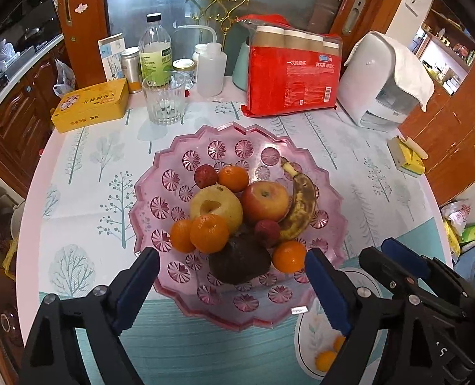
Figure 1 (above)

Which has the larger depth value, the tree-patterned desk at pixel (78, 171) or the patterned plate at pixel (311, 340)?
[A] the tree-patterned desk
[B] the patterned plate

A

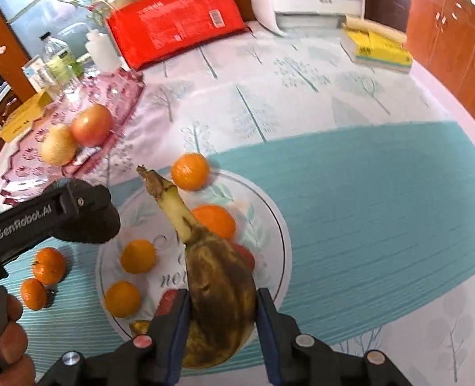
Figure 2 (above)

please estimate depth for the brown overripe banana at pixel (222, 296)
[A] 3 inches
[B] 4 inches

B

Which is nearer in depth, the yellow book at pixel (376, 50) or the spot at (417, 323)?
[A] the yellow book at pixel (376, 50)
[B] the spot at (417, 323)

B

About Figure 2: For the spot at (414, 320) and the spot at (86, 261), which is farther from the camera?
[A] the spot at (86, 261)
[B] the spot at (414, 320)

A

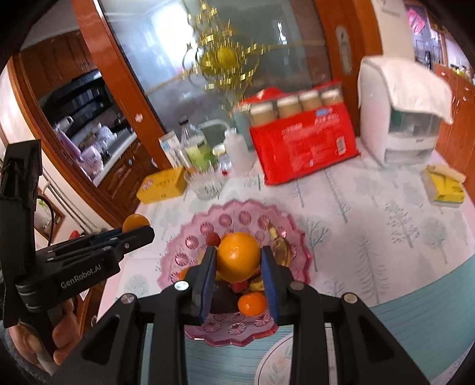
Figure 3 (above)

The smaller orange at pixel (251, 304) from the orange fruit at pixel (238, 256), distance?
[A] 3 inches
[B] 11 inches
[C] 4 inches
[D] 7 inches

D

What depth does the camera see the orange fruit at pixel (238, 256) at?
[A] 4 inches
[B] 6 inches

A

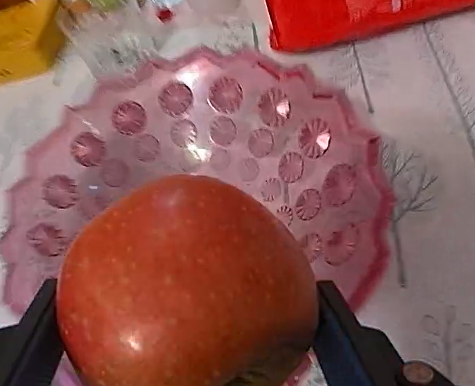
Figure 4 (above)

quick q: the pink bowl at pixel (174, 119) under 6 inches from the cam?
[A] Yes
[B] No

B

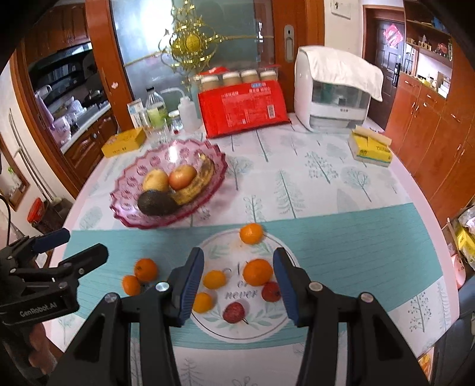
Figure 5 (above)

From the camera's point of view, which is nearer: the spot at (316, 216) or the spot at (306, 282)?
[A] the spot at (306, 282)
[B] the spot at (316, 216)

A

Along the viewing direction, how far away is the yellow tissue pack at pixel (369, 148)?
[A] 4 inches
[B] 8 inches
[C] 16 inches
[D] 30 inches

C

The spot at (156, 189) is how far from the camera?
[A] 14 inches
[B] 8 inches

A

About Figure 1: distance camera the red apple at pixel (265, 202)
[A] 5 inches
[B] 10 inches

B

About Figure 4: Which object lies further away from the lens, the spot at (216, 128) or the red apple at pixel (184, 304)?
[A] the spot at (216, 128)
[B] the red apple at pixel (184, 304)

A

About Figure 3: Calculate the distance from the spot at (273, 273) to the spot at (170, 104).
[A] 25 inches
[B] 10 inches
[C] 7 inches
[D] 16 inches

A

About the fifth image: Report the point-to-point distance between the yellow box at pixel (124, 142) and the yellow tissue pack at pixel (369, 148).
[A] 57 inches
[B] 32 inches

B

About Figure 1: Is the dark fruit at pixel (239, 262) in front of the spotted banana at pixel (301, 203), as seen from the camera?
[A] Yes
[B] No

A

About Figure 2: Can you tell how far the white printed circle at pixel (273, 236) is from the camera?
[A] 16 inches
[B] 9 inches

B

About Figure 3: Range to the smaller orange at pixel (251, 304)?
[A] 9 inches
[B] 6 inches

A

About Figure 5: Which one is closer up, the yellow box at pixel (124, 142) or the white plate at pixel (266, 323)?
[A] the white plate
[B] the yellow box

A

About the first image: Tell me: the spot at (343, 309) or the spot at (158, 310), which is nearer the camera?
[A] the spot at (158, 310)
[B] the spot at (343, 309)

B

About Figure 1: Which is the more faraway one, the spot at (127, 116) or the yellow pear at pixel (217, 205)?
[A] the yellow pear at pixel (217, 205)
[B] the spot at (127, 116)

B

